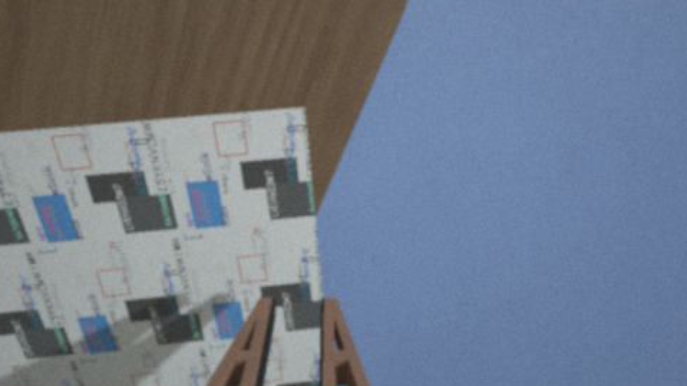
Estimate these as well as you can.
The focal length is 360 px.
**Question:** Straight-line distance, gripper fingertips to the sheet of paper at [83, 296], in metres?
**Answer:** 0.118 m

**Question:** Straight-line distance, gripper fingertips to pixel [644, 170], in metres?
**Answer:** 0.173 m

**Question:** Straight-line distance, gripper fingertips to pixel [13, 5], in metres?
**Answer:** 0.150 m

